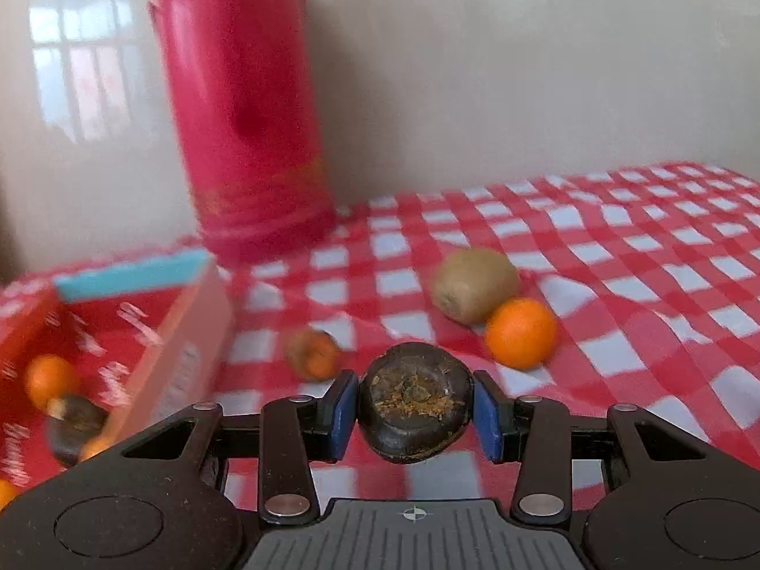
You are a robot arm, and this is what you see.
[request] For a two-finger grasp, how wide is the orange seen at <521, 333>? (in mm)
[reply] Looks like 40 mm.
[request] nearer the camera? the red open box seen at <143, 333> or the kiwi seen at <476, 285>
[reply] The kiwi is closer to the camera.
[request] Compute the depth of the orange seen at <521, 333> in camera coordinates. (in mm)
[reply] Estimated at 217 mm.
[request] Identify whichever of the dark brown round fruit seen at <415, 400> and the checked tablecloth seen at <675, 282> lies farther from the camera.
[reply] The more distant is the checked tablecloth.
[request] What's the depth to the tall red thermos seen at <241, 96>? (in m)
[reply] Its depth is about 0.31 m.
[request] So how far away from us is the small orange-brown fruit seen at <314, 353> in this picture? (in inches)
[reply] 9 in, roughly.
